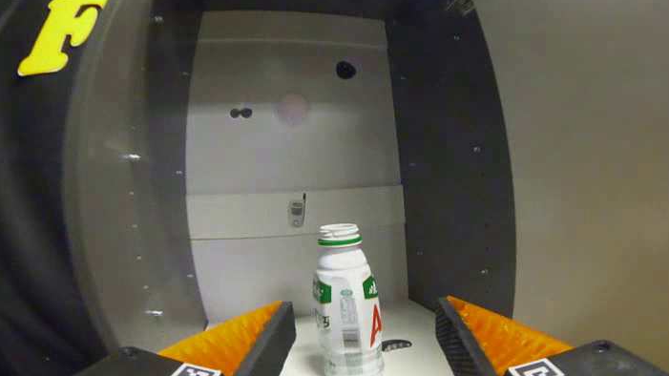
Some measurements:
Tell me the distance from the viewpoint to pixel (202, 109). No need to be exact.
Approx. 0.44 meters
Where along the depth axis is pixel (135, 337), counting from the camera? No need to be exact.
Approx. 0.18 meters
Pixel (499, 101) is how far from pixel (202, 109)? No need to be exact.
Approx. 0.42 meters
What's the straight distance from pixel (251, 45) over to pixel (135, 337)? No need to be exact.
Approx. 0.51 meters
I want to know how far pixel (499, 101) is from the camera. No need to be exact.
Approx. 0.26 meters
How far off is pixel (251, 45) from whoever took this picture? No need to be exact.
Approx. 0.47 meters
From the camera, how far is pixel (288, 217)? No need to be exact.
Approx. 0.47 meters
Measure how far pixel (288, 217) and pixel (365, 189) are from each other. No need to be exact.
Approx. 0.14 meters
